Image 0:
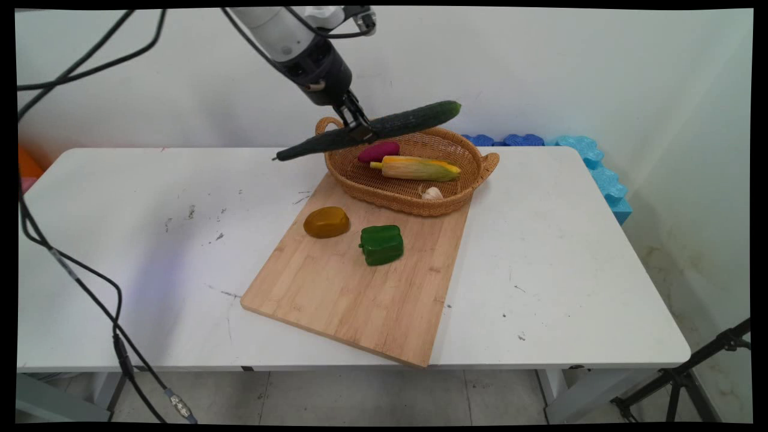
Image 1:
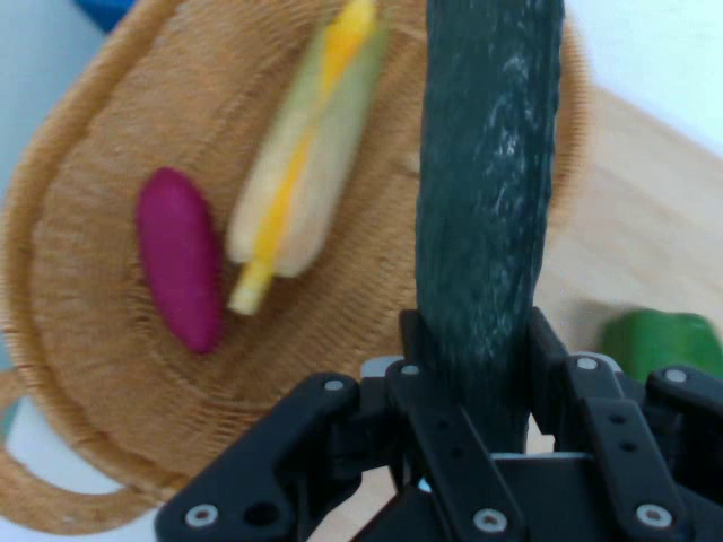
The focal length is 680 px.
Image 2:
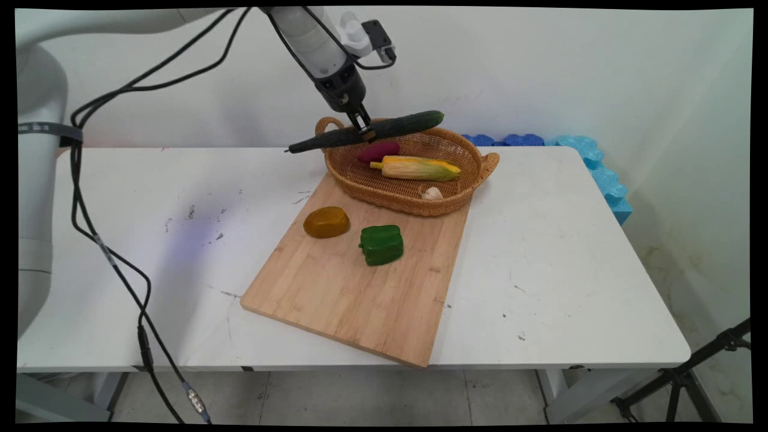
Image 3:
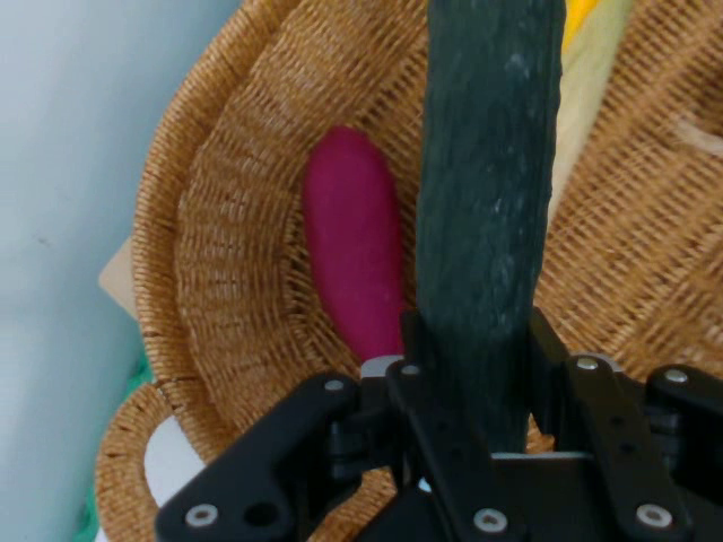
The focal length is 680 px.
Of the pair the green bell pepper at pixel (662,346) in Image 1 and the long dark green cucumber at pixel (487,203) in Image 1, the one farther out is the green bell pepper.
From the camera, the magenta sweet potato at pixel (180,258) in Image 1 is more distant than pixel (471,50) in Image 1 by 238 millimeters.
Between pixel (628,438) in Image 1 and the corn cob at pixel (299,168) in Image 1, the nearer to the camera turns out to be pixel (628,438) in Image 1.
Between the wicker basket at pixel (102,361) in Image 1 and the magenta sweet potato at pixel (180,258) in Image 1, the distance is 82 millimeters.
